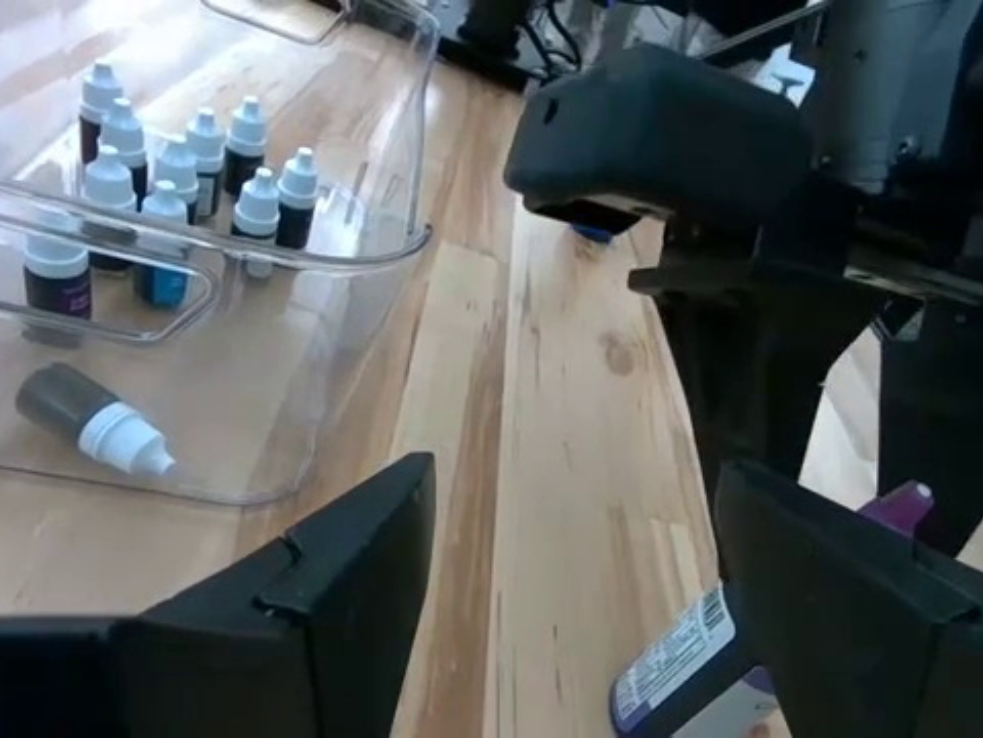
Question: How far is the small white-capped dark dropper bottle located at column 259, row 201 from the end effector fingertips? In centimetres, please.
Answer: 22.4 centimetres

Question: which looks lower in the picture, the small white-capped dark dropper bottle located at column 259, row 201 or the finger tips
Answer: The finger tips

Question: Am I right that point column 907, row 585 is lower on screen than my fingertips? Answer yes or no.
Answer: Yes

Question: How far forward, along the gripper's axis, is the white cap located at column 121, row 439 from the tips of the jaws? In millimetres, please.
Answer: 79 millimetres

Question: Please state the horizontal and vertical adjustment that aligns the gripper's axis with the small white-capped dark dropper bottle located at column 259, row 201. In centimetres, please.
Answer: Left: 12.3 centimetres, up: 2.9 centimetres

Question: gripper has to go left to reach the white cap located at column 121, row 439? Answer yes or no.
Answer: Yes

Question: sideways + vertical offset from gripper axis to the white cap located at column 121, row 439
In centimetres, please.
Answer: Left: 13.1 centimetres, down: 2.9 centimetres

